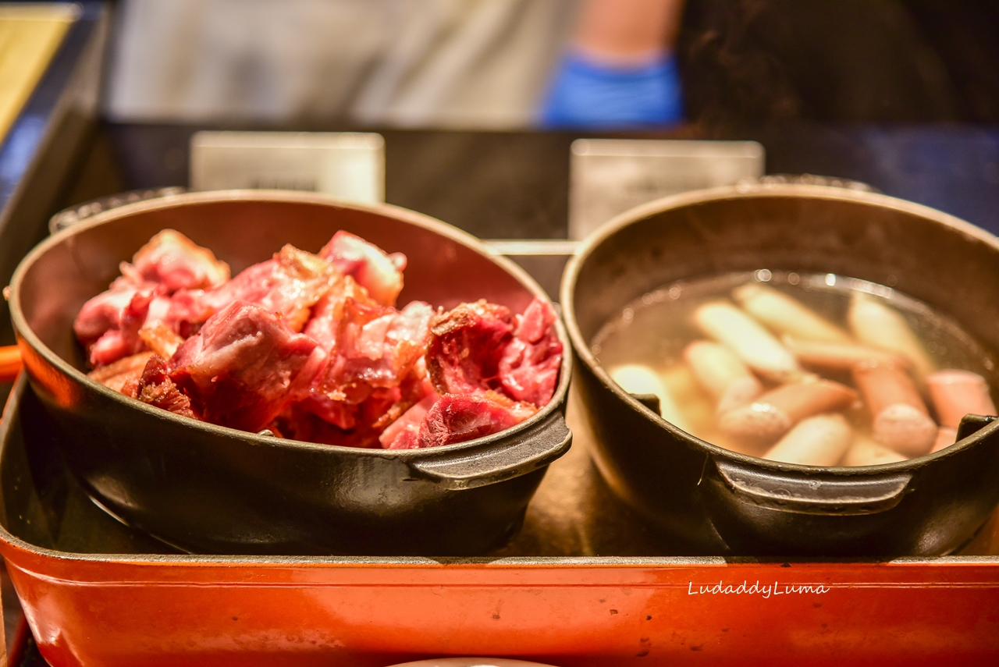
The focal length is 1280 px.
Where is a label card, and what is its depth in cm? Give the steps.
Location: (291, 161)
Edges: (191, 157), (382, 166)
Apparent span = √((382 - 191)² + (166 - 157)²) = 191 px
Actual span ≈ 11.9 cm
Distance from the camera = focal length × actual span / apparent span = 1280 × 11.9 / 191 = 79.7 cm
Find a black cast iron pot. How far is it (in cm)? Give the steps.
Location: (278, 470)
Edges: (14, 323), (542, 474)
Apparent span = √((542 - 14)² + (474 - 323)²) = 549 px
Actual span ≈ 22.4 cm
Distance from the camera = focal length × actual span / apparent span = 1280 × 22.4 / 549 = 52.2 cm
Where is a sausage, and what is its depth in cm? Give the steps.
Location: (748, 341)
Edges: (699, 306), (799, 377)
Apparent span = √((799 - 699)² + (377 - 306)²) = 123 px
Actual span ≈ 6.3 cm
Distance from the camera = focal length × actual span / apparent span = 1280 × 6.3 / 123 = 65.6 cm
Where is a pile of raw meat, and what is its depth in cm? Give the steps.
Location: (314, 345)
Edges: (78, 317), (557, 377)
Apparent span = √((557 - 78)² + (377 - 317)²) = 483 px
Actual span ≈ 21.0 cm
Distance from the camera = focal length × actual span / apparent span = 1280 × 21.0 / 483 = 55.7 cm
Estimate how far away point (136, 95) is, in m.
1.053
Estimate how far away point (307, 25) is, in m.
0.999
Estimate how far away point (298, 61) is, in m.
1.020
